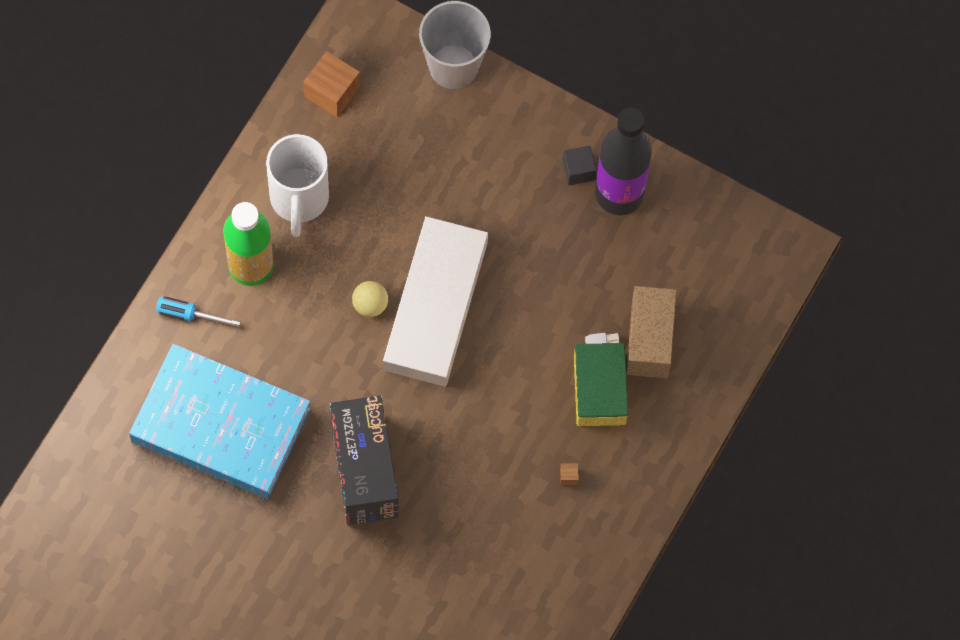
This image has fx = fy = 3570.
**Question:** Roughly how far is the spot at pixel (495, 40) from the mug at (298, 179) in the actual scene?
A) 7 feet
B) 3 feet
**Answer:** B)

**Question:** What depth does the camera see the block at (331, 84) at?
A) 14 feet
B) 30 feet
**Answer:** A)

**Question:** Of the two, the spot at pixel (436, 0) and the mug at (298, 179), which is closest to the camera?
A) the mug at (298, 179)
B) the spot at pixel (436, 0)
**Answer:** A)

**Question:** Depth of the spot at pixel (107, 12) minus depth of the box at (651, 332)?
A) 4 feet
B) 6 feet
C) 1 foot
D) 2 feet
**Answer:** A)

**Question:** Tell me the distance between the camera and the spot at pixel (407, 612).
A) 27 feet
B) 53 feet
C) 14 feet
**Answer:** C)

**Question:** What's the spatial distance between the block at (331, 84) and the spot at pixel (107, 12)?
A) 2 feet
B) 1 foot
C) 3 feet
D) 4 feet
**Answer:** D)

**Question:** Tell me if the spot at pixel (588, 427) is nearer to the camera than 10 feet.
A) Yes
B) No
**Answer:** B)

